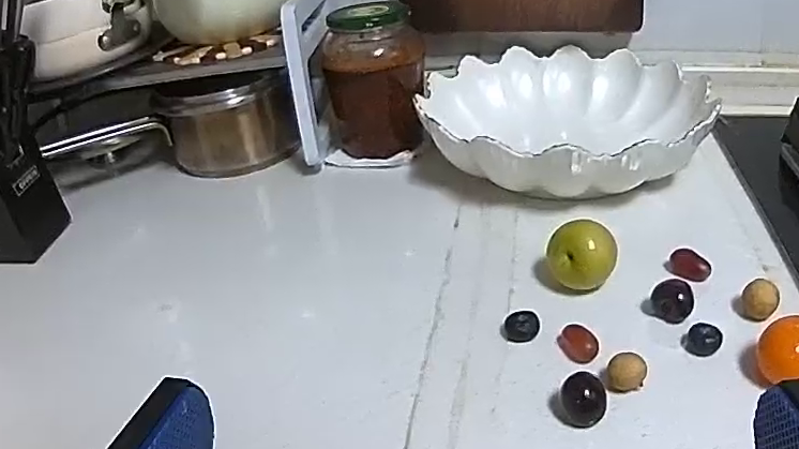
Claim one: the green apple is longer than the jar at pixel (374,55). Claim two: the green apple is shorter than the jar. Which one can be rejected, claim two or claim one?
claim one
If you trim the photo inward from its left edge, which gets cut off first, the jar or the green apple?
the jar
Centered and lined up on top of the green apple, would the jar extend past both ends of it?
yes
Packing a shelf left to right in the order shown in the photo, does the green apple go in before or after the jar?
after
